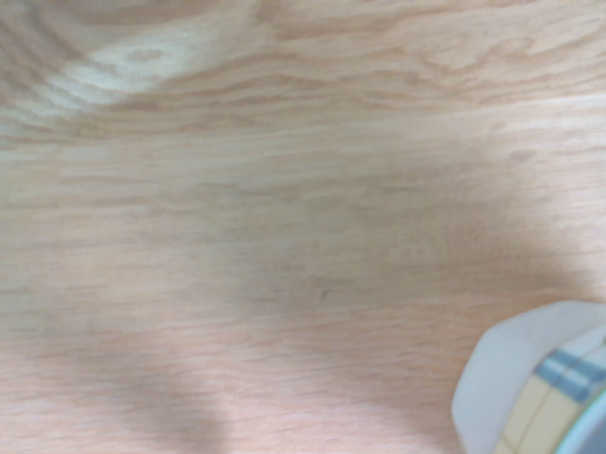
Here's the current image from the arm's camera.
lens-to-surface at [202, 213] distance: 15.0 cm
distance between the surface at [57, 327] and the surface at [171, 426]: 3.9 cm
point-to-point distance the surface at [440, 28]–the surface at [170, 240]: 8.9 cm
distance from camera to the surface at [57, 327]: 15.0 cm
